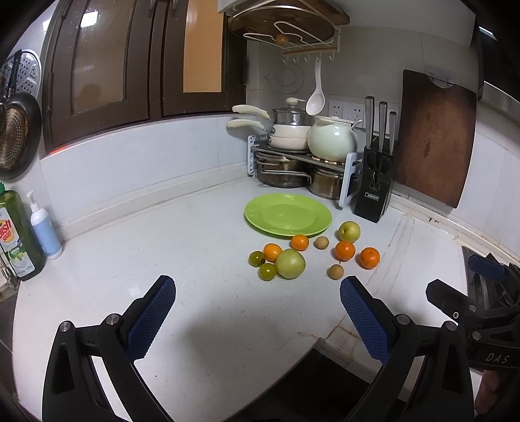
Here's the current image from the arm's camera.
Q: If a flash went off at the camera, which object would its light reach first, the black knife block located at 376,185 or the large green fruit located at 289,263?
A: the large green fruit
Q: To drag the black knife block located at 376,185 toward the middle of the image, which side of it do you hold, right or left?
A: left
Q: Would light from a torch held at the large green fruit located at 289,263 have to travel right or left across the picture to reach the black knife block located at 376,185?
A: right
